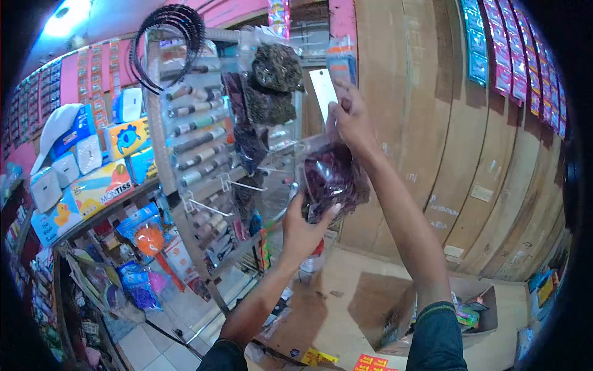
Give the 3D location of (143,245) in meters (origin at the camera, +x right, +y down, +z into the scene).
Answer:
(-0.501, 0.208, 0.484)

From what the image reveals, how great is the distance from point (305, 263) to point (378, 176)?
50.8cm

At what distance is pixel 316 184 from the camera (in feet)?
1.025

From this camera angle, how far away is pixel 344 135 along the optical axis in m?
0.278

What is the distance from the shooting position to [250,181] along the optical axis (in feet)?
1.858

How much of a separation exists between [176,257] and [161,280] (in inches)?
6.68

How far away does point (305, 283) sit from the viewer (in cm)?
73.6

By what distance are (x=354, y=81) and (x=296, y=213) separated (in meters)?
0.429

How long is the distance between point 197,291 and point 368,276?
930mm

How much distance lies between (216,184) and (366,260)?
2.943ft

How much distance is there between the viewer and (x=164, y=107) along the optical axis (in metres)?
0.282

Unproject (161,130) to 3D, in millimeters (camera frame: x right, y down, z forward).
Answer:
(-241, -103, 288)

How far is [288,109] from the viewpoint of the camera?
44.5 centimetres

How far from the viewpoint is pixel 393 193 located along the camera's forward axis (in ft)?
0.833

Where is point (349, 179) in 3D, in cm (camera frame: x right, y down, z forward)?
(10.5, -0.9, 31.9)

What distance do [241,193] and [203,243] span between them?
18.9 centimetres

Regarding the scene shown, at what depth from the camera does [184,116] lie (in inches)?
13.04

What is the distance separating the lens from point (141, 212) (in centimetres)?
48.8
